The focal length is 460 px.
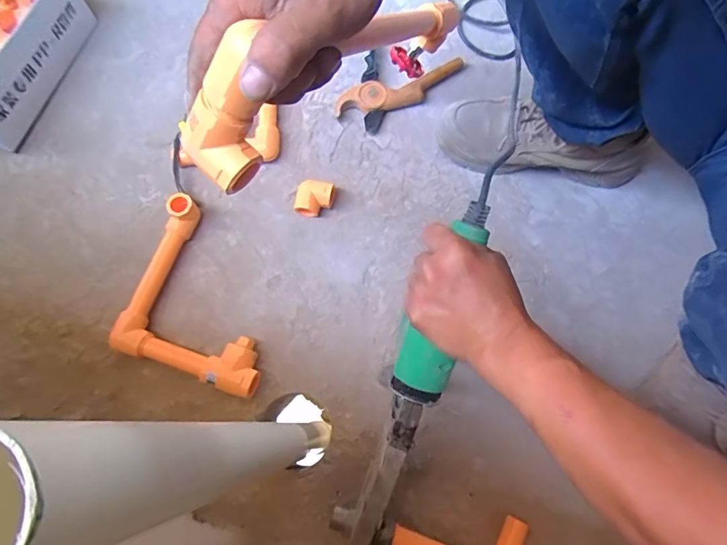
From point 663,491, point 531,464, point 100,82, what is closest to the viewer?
point 663,491

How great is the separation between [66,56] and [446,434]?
80.5 cm

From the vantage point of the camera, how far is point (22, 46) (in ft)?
2.123

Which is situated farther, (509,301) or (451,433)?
(451,433)

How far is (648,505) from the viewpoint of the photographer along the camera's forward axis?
0.267 metres

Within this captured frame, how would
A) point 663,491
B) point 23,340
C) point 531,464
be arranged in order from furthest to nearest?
point 23,340 → point 531,464 → point 663,491

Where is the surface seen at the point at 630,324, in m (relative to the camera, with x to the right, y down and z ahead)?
(0.343, 0.067, 0.591)

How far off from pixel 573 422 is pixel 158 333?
50.3cm

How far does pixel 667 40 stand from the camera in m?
0.334

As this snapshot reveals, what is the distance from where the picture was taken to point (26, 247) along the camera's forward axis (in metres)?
0.647

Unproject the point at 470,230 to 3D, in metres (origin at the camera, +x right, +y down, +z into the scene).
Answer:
(0.091, -0.036, 0.389)

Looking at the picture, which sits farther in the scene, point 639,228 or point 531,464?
point 639,228

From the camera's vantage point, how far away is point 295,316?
61.8 centimetres

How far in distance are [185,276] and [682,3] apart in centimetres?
59.2

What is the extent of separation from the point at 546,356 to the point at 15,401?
2.063 ft

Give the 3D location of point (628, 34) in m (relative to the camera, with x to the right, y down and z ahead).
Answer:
(0.195, -0.175, 0.338)

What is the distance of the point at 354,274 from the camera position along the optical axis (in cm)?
62.9

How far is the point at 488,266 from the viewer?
37.4 cm

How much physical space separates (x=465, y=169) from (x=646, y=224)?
0.259 m

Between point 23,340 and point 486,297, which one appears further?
point 23,340

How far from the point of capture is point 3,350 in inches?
23.90

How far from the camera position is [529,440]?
21.67 inches

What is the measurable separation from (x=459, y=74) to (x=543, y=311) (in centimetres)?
39.2
